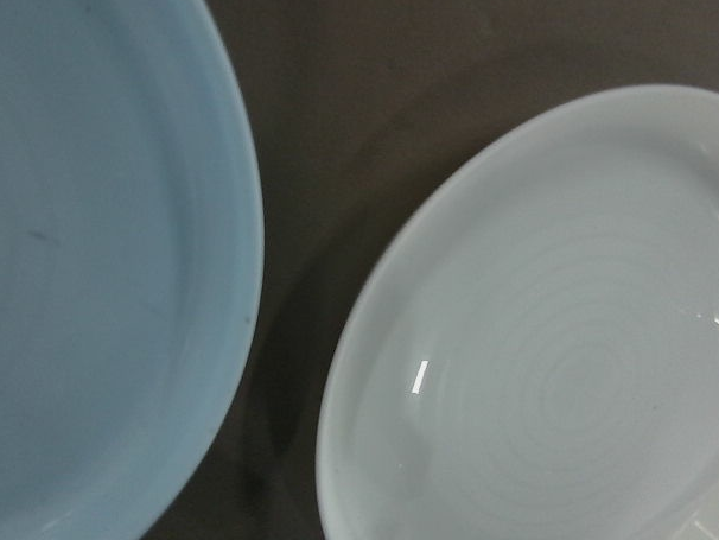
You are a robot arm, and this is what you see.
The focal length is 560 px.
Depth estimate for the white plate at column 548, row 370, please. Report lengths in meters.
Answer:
0.175 m
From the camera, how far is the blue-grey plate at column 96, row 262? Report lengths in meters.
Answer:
0.122 m
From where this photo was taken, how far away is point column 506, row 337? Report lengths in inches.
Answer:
6.6 in
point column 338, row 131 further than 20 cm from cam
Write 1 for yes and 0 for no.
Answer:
0
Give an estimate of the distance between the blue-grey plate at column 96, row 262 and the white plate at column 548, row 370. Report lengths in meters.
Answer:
0.133 m
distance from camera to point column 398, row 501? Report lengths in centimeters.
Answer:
16.8 cm
